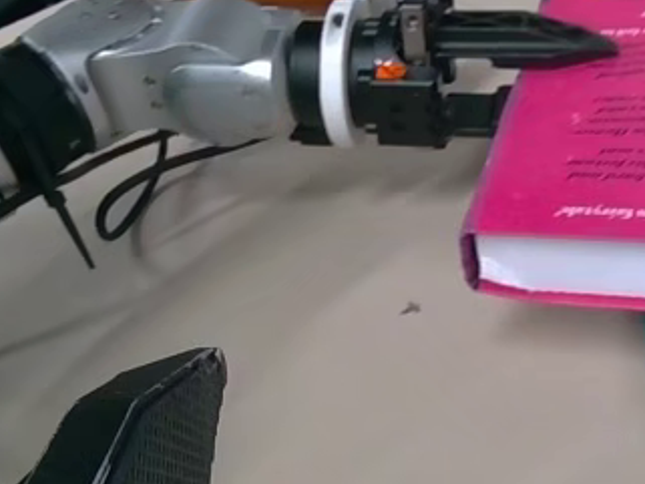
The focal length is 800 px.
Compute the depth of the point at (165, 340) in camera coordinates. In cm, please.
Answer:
36.5 cm.
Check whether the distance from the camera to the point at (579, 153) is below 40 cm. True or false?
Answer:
True.
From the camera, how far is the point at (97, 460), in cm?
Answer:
7.0 cm.
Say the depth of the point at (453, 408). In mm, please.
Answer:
286 mm.
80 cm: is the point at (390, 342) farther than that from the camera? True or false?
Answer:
False.
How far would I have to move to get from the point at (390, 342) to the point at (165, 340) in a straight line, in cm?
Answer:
10.8 cm.
